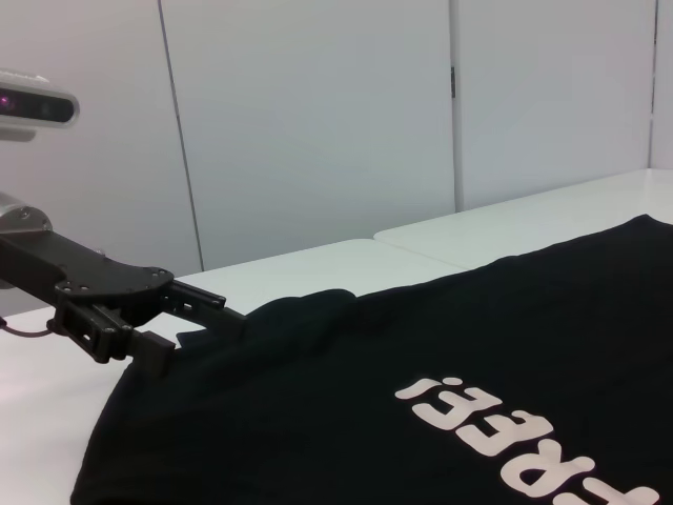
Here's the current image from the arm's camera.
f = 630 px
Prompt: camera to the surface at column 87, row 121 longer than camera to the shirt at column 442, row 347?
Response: Yes

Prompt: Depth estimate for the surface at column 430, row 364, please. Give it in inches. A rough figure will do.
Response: 19 inches

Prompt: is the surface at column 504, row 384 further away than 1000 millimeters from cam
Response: No

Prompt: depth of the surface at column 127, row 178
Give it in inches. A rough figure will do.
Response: 31 inches

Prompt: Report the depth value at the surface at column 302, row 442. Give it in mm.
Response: 394 millimeters

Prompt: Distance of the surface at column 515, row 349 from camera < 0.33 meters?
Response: No

